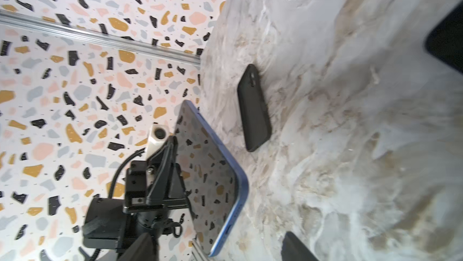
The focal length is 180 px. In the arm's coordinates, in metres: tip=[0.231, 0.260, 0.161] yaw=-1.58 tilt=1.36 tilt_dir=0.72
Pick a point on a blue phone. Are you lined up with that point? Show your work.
Blue phone: at (208, 179)
Spot straight below the gripper: (395, 229)
Gap right in the image ≈ -0.038 m
Gap up in the image ≈ 0.035 m
Image right, in the arm's axes = (cos(yaw), sin(yaw)) = (cos(-1.58), sin(-1.58)) = (-0.009, -1.000)
Image up, in the arm's axes = (-sin(yaw), cos(yaw)) = (1.000, -0.009)
Move = gap right × image right + gap up × image up = -0.038 × (-0.009, -1.000) + 0.035 × (1.000, -0.009) = (0.035, 0.038) m
New position = tip + move = (0.231, 0.260) + (0.035, 0.038) = (0.266, 0.298) m
Distance to move = √(0.035² + 0.038²) = 0.052 m
Lined up (within 0.02 m)? 0.052 ≥ 0.02, so no
